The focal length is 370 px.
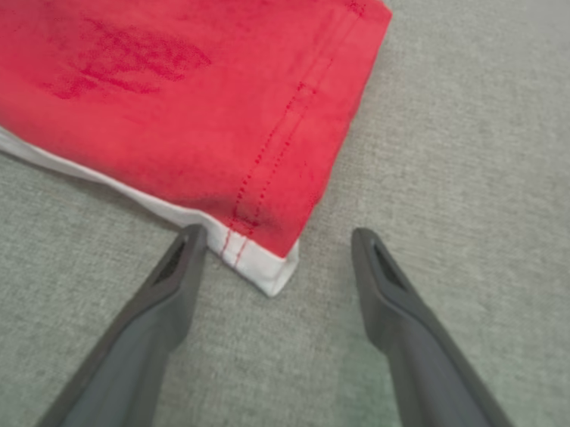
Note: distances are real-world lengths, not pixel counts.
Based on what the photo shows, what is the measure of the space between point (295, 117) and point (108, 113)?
2.27 inches

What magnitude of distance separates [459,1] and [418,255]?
18.2cm

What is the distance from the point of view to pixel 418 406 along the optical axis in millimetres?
64

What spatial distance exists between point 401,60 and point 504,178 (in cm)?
6.9

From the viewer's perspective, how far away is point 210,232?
10.3 cm

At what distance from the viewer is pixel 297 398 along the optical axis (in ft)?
0.280

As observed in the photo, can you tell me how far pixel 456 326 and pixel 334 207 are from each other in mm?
47

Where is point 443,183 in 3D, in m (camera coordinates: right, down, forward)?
(0.054, -0.010, 0.126)

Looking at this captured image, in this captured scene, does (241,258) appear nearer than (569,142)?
Yes

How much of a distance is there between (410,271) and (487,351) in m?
0.028

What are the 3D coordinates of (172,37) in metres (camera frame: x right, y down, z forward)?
(-0.038, -0.060, 0.125)

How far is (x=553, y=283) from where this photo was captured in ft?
0.363

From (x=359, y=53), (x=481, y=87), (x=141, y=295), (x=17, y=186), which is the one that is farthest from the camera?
(x=481, y=87)

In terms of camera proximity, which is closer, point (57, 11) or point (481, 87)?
point (57, 11)

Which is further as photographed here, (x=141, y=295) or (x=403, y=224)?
(x=403, y=224)

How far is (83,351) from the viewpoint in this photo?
0.087 metres

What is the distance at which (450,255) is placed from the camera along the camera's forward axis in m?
0.111

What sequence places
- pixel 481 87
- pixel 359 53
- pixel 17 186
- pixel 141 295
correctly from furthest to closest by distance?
pixel 481 87
pixel 359 53
pixel 17 186
pixel 141 295

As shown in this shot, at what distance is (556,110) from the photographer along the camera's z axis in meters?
0.160

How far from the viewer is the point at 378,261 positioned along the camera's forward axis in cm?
9.1

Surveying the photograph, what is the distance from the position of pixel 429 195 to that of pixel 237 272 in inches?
2.68

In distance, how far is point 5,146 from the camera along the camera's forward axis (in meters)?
0.111

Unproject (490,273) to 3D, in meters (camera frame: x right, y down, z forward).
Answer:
(0.061, 0.018, 0.109)
